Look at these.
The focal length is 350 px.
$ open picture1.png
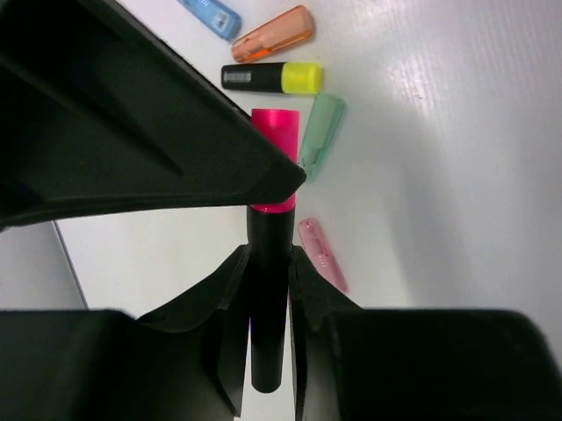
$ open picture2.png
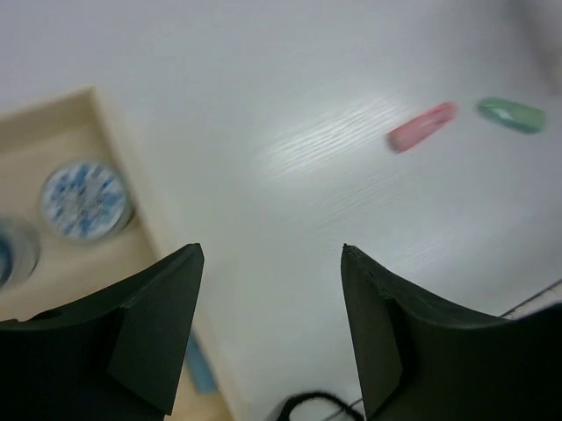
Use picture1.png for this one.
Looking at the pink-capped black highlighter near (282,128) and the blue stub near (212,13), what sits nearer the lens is the pink-capped black highlighter.
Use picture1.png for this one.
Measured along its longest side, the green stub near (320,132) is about 3.0 in.
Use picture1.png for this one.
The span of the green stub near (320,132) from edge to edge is 1.0 in.
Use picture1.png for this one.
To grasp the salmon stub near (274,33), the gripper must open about 1.1 in.
